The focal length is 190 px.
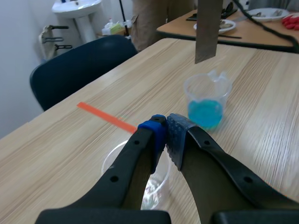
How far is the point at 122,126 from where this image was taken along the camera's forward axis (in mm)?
441

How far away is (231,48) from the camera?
0.68 meters

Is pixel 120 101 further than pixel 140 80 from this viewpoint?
No

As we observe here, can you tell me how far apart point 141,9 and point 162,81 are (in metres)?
0.68

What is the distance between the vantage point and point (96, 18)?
7.602ft

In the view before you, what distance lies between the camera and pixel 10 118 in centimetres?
170.5

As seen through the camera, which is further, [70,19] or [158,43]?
[70,19]

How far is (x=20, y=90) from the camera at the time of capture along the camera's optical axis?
5.842 ft

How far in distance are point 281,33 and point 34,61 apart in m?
2.11

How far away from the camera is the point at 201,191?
0.08 metres

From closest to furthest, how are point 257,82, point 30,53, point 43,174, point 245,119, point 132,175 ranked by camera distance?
point 132,175 < point 43,174 < point 245,119 < point 257,82 < point 30,53

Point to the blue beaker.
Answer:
(207, 91)

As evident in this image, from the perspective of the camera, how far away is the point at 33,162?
0.39 metres

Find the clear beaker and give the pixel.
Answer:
[112,160]

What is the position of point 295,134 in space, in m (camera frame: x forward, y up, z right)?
(0.354, -0.043, 0.282)

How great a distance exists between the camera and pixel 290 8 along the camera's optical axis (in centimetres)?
94.0

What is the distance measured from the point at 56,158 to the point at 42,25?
88.24 inches

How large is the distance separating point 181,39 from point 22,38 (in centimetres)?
175.6

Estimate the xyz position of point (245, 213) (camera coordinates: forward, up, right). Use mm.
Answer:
(39, -22, 20)
